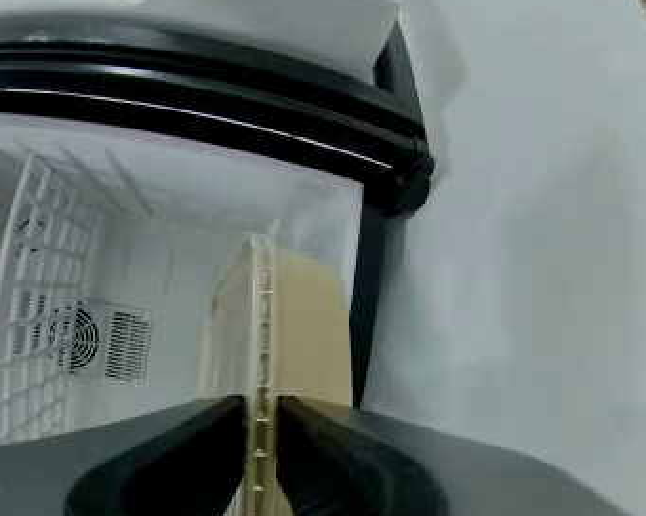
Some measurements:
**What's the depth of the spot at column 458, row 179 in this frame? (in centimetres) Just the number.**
19.2

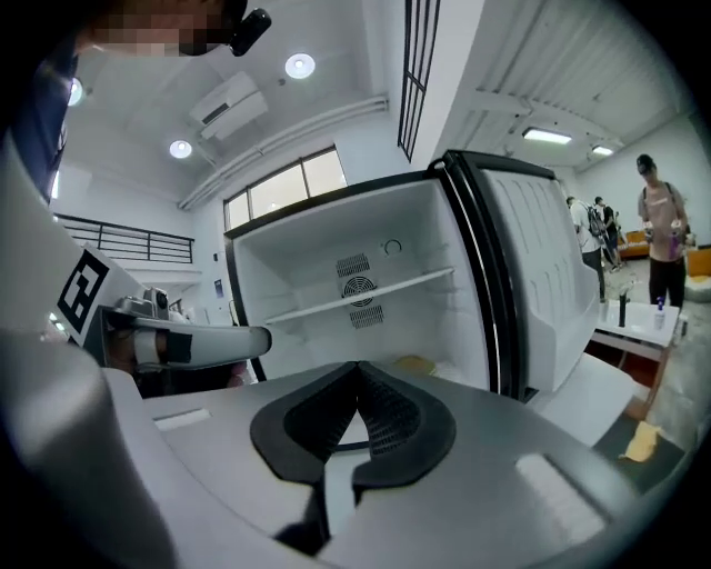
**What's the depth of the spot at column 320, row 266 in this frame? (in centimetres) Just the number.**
45.6

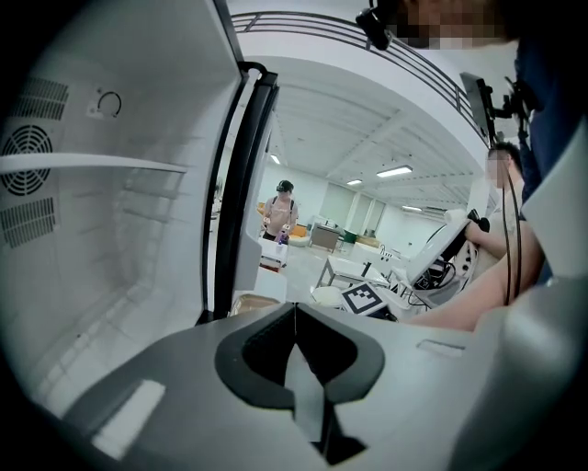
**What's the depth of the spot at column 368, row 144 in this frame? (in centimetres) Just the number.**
218.1

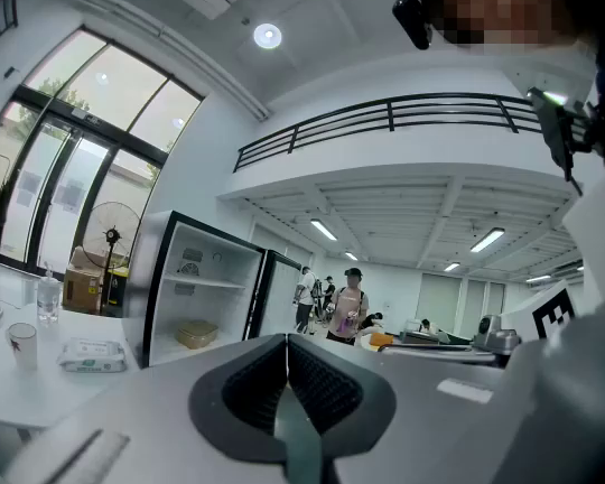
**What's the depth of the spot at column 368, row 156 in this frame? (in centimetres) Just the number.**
169.7

